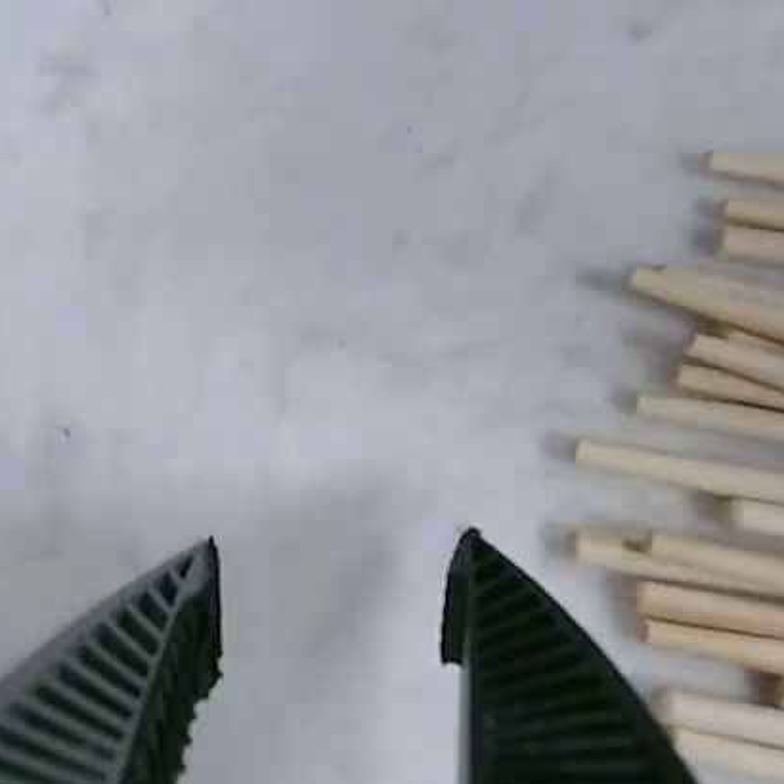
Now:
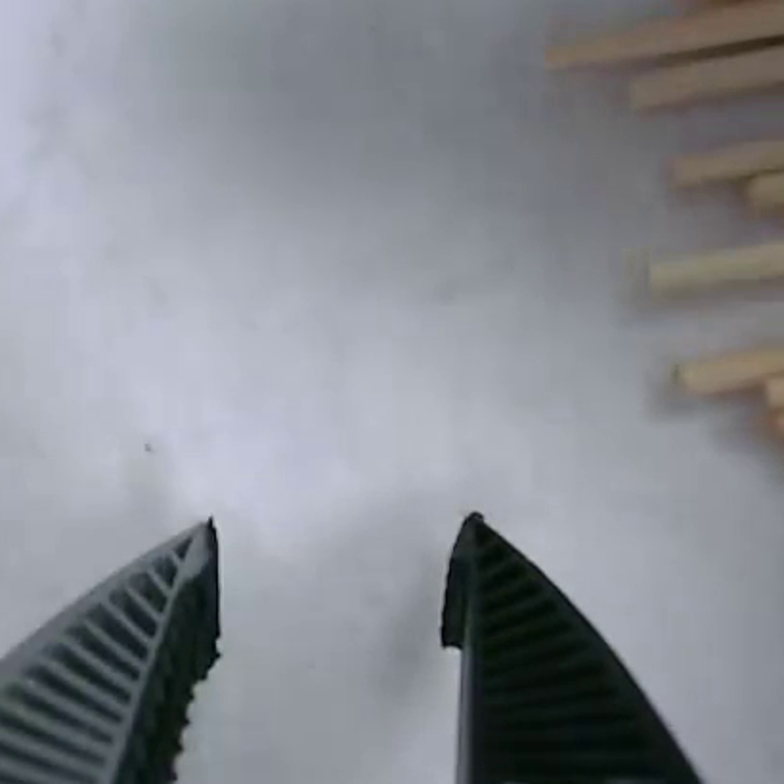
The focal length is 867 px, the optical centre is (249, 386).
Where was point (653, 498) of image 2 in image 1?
hidden
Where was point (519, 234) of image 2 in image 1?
[486, 369]
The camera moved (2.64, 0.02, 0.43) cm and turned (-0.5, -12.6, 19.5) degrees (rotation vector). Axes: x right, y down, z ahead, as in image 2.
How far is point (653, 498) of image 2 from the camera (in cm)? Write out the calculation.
In image 1: hidden, so can't triangulate
Depth by eye ≈ 12.2 cm
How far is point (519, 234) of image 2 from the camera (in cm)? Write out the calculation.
In image 1: (486, 369)
Lens distortion: small
With the camera's turn undone = (486, 369) rotated by (0.5, 12.6, -19.5) degrees = (681, 240)
Disparity in x = 681 − 519 = 162 px
Pixels from centre = 681 − 249 = 432 px
Depth = (focal length × move right − pixels from centre × move ahead) ÷ disparity = (867 × 2.64 − 432 × 0.43) ÷ 162 = (2288.88 − 185.76) ÷ 162 = 2103.12 ÷ 162 = 13.0 cm
